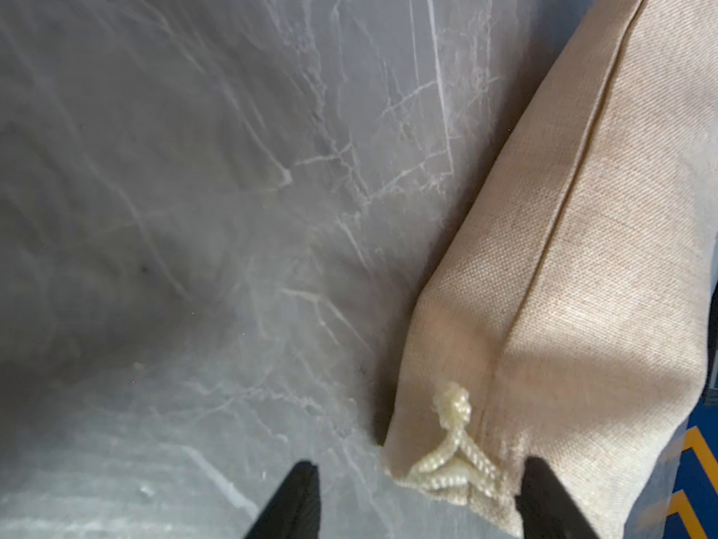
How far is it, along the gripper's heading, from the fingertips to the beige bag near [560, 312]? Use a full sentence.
The forward offset of the beige bag near [560, 312] from the gripper's fingertips along the gripper's pointing direction is 63 mm.

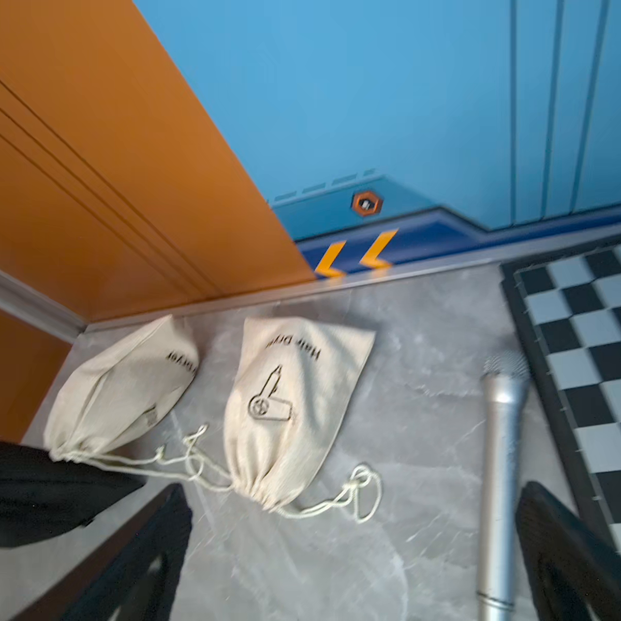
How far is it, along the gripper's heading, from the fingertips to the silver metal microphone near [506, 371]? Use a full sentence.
The forward offset of the silver metal microphone near [506, 371] from the gripper's fingertips along the gripper's pointing direction is 231 mm.

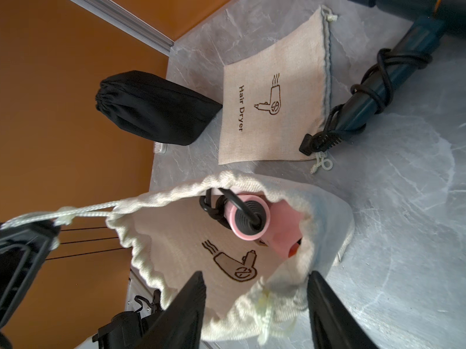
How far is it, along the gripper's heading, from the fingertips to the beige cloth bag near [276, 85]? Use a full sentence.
The forward offset of the beige cloth bag near [276, 85] from the gripper's fingertips along the gripper's pointing direction is 322 mm.

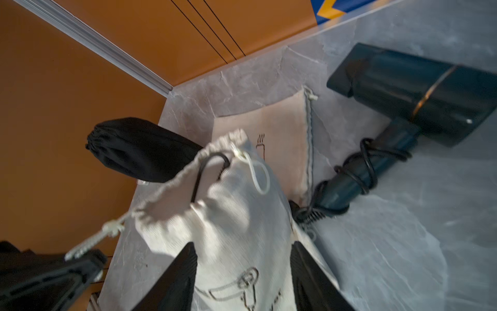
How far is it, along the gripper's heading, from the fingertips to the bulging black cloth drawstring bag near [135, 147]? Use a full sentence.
The forward offset of the bulging black cloth drawstring bag near [135, 147] from the gripper's fingertips along the gripper's pointing direction is 245 mm.

